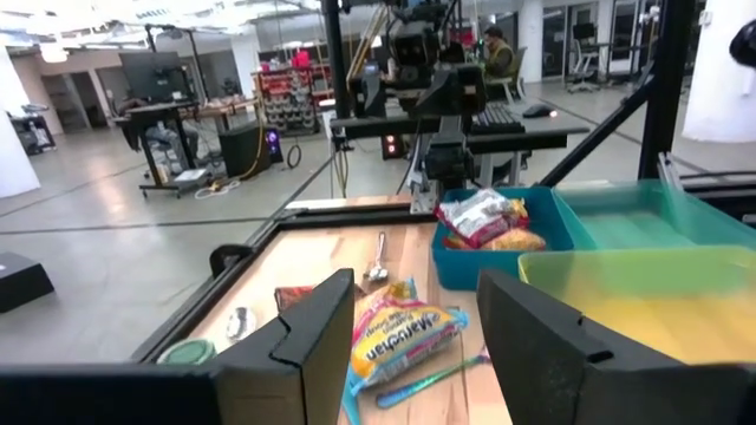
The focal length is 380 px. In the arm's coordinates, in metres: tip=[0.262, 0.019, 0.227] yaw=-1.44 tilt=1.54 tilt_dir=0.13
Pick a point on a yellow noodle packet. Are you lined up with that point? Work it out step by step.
Yellow noodle packet: at (402, 337)
Going straight down, the gripper lands: below the image
Error right in the image ~ -0.015 m
Error up in the image ~ 0.230 m
Image right, in the arm's axes = (cos(yaw), sin(yaw)) = (cos(-1.44), sin(-1.44)) = (0.130, -0.991)
Image up, in the arm's axes = (-sin(yaw), cos(yaw)) = (0.991, 0.130)
Move = error right * image right + error up * image up = -0.015 * (0.130, -0.991) + 0.230 * (0.991, 0.130) = (0.226, 0.045) m
New position = tip + move = (0.262, 0.019) + (0.226, 0.045) = (0.488, 0.064) m
Length of the move = sqrt(0.226**2 + 0.045**2) = 0.230 m
Lined up (within 0.02 m)? 0.230 >= 0.02, so no
